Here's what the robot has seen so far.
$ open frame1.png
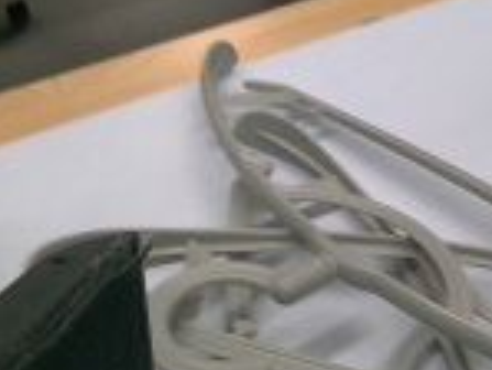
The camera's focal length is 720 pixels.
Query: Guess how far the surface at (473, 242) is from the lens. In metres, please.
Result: 0.343
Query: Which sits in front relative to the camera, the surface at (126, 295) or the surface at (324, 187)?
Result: surface at (126, 295)
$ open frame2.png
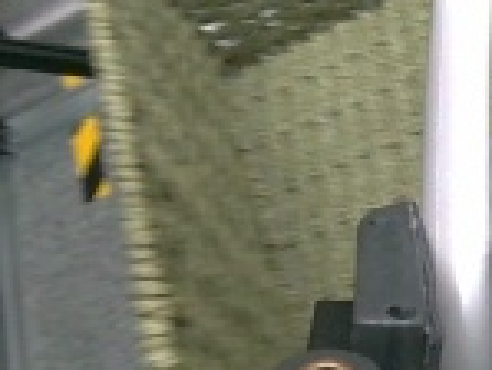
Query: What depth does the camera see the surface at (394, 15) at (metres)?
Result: 0.330
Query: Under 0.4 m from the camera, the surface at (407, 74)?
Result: Yes
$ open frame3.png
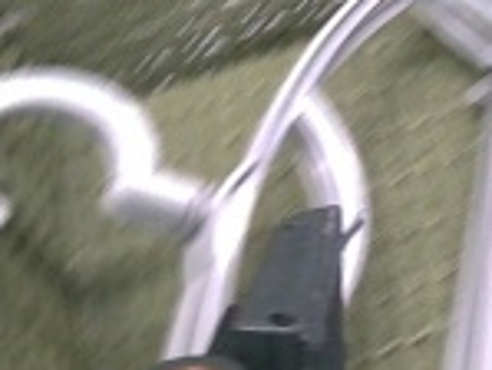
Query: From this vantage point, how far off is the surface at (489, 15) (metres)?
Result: 0.316
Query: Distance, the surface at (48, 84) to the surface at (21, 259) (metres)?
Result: 0.063
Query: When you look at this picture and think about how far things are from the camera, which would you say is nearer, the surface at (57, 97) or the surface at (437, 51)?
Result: surface at (57, 97)
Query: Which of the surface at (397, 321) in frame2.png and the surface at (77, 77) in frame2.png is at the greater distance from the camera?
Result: surface at (77, 77) in frame2.png
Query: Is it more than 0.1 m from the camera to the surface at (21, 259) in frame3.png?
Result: Yes
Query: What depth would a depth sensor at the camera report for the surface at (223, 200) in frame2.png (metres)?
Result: 0.254
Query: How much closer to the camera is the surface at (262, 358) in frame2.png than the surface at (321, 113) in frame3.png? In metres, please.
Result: 0.053
